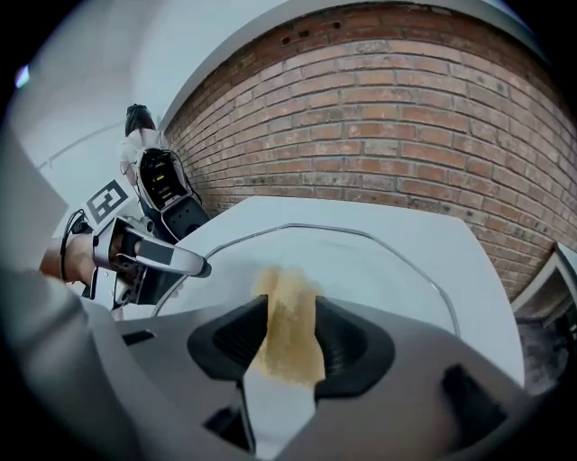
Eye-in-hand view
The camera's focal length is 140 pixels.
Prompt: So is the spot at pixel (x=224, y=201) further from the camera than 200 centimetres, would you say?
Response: no

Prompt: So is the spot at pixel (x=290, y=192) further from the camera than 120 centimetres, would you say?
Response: no

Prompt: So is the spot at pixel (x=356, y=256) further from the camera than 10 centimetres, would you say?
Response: yes

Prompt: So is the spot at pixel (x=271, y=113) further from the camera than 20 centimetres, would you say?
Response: yes

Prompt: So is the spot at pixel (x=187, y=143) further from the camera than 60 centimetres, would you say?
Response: yes

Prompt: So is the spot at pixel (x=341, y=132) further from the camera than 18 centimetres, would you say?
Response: yes

